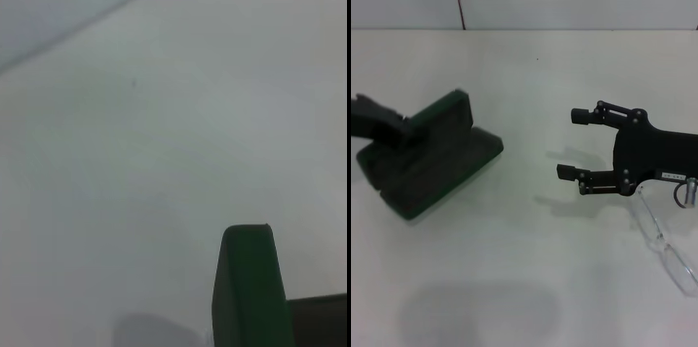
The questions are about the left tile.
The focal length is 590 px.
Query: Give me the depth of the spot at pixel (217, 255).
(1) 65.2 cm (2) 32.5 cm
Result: 2
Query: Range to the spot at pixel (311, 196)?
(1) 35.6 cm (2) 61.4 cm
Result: 1
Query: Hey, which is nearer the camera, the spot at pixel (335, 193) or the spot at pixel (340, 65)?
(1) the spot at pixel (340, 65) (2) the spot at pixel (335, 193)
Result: 2
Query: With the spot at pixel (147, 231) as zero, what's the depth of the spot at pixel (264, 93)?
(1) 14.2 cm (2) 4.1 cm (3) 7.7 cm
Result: 3
